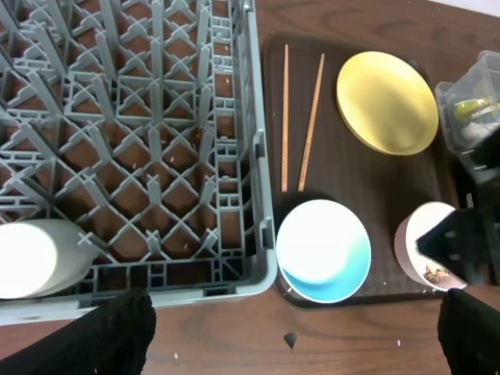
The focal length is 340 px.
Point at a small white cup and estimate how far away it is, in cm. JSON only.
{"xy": [24, 258], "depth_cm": 25.6}
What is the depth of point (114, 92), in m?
0.408
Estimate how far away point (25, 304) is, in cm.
25.1
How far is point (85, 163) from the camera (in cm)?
38.2
